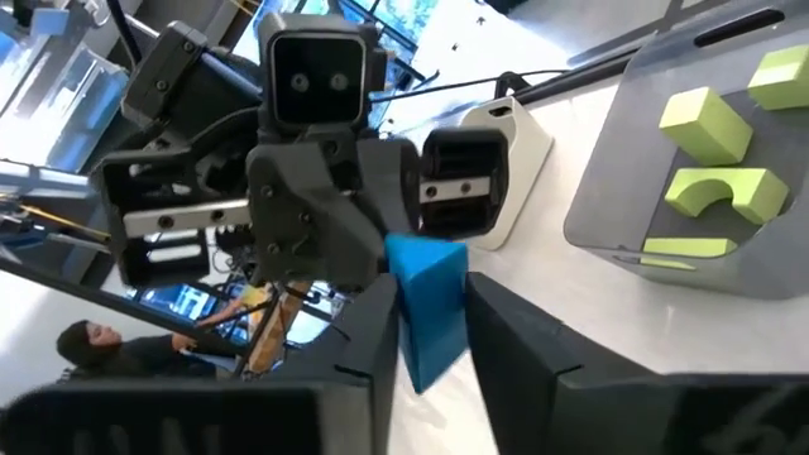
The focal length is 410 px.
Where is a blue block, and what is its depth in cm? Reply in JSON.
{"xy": [427, 260], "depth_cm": 10.2}
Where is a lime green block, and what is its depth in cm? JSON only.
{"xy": [703, 125], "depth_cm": 29.0}
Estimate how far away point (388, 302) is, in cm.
8.6
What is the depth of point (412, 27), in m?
4.514
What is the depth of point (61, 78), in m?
3.361
